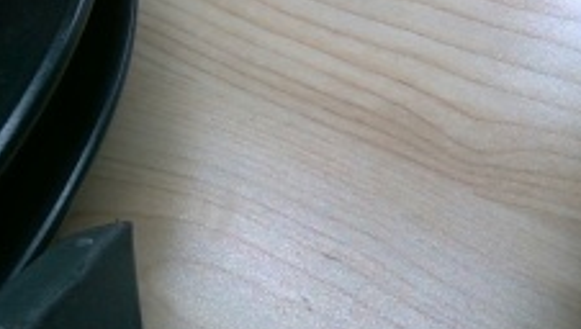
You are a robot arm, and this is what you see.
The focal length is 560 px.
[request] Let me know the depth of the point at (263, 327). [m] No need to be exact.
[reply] Its depth is about 0.10 m.
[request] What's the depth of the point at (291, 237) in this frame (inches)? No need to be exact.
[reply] The point at (291, 237) sits about 4 in away.
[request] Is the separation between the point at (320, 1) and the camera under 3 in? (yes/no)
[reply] No.
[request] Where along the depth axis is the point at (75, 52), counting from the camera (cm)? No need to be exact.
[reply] Depth: 10 cm.
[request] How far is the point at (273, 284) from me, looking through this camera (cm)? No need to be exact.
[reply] Its depth is about 10 cm.
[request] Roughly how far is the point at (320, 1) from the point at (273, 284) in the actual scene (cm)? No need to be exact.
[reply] The distance is about 8 cm.
